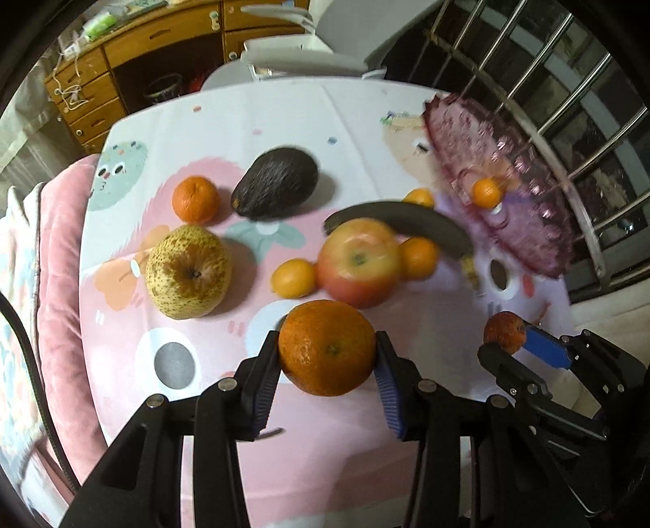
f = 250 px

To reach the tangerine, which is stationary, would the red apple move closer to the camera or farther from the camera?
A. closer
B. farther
A. closer
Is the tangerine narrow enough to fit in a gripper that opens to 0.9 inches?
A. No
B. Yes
A. No
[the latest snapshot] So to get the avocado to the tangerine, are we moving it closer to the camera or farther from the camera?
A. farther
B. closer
B. closer
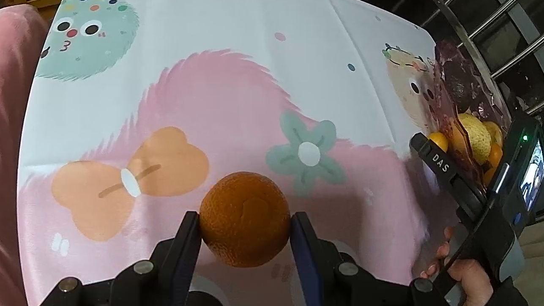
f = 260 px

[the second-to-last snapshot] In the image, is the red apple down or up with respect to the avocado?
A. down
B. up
A. down
